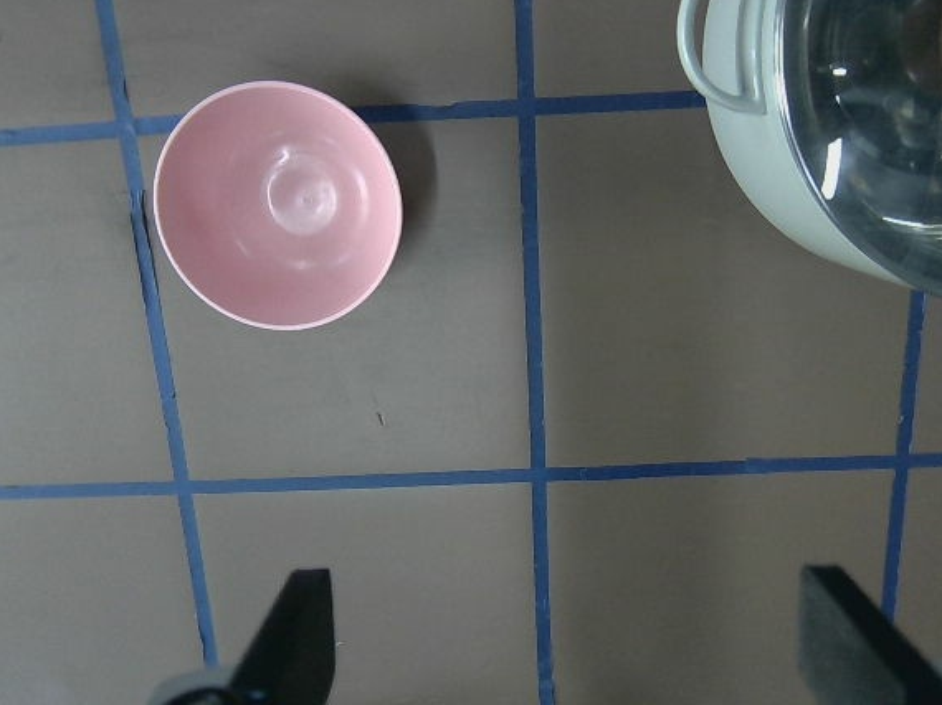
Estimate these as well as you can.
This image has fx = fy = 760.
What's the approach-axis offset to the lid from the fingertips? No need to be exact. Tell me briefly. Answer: Approximately 0.24 m.
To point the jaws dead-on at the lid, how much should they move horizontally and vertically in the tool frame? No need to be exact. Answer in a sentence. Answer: That's 0.19 m to the right and 0.19 m up.
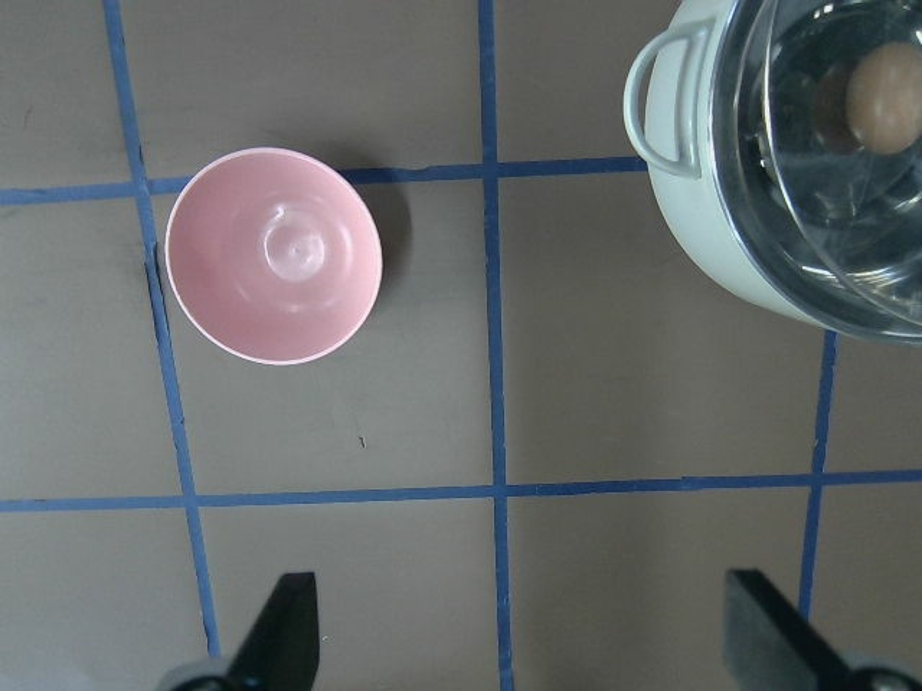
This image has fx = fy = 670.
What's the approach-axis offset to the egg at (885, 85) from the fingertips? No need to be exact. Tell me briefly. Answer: Approximately 0.22 m.
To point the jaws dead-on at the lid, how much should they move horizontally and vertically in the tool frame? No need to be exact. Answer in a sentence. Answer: That's 0.20 m to the right and 0.20 m up.
